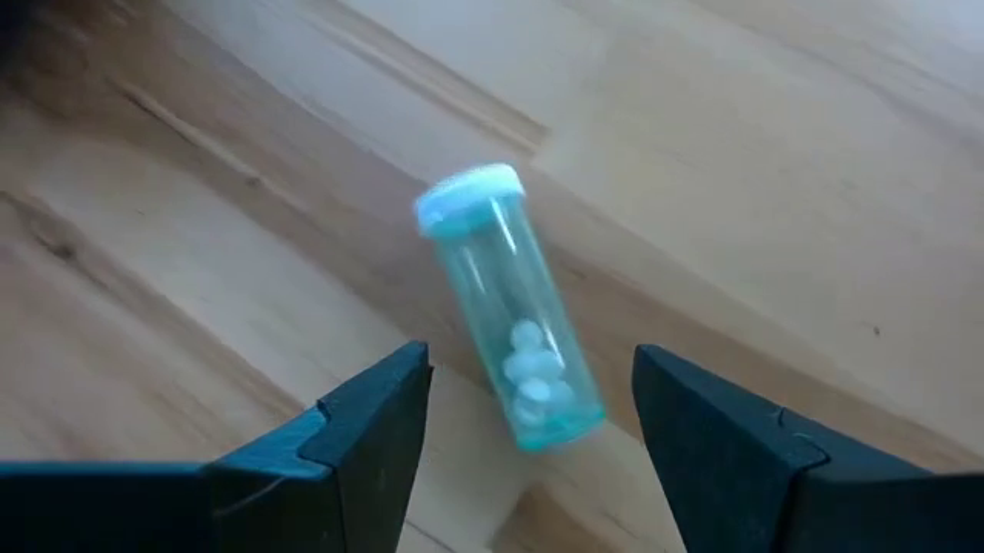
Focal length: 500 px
**What's the minimum gripper opening that fits around the pale green bottle? Report lengths in mm. Digits only.**
24

**What is the longest dimension of the pale green bottle? Report lengths in mm. Digits only.**
69

